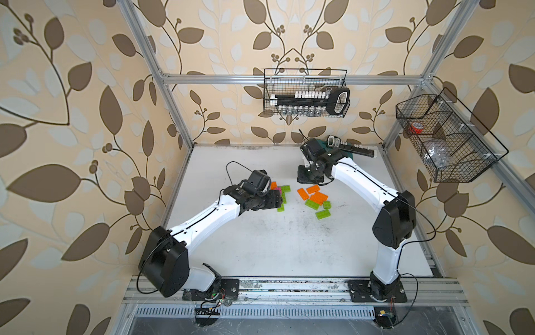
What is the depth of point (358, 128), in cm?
117.4
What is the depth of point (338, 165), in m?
0.597
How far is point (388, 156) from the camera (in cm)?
123.2
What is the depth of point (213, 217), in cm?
50.5
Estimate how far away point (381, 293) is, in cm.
66.1
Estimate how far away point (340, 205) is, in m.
0.980
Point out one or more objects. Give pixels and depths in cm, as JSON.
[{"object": "socket rail on case", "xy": [332, 141], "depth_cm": 116.1}, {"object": "aluminium front rail", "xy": [319, 291], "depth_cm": 76.7}]
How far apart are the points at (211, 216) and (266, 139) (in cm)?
78.6
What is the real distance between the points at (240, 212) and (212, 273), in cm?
23.5
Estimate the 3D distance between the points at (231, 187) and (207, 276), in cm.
27.4
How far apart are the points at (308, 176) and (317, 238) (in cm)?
30.5
